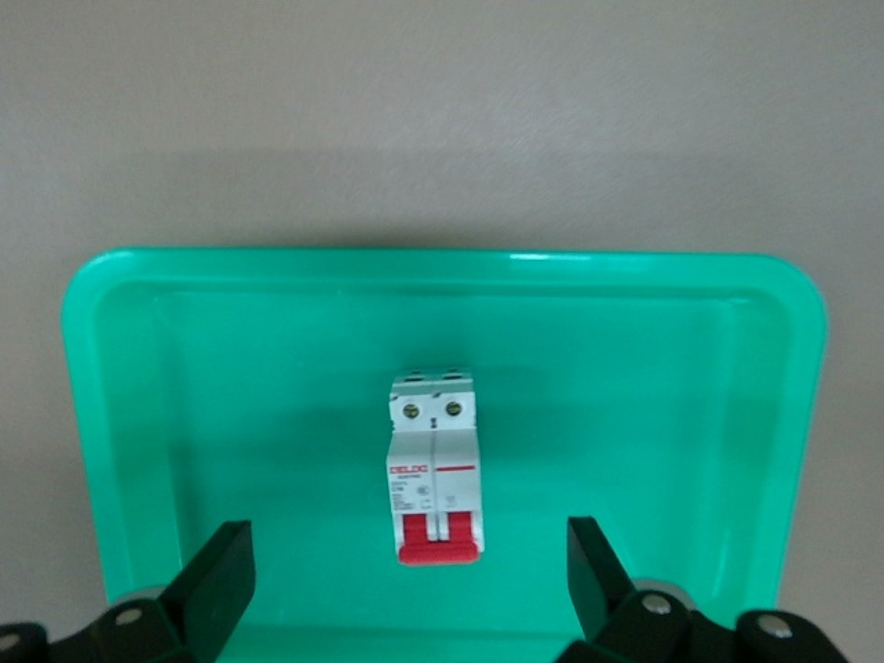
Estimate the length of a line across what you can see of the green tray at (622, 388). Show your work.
Physical size ≈ 33.2 cm
Edge pixels: (83, 455), (804, 455)
Apparent size = 804 - 83 = 721 px
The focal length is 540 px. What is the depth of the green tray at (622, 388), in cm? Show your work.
Depth = focal length * physical size / apparent size = 540 * 33.2 / 721 = 24.9 cm
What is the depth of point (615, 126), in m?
0.234
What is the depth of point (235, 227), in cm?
24.9
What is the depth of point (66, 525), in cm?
28.8
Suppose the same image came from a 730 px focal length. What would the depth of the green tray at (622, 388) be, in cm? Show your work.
Depth = focal length * physical size / apparent size = 730 * 33.2 / 721 = 33.6 cm
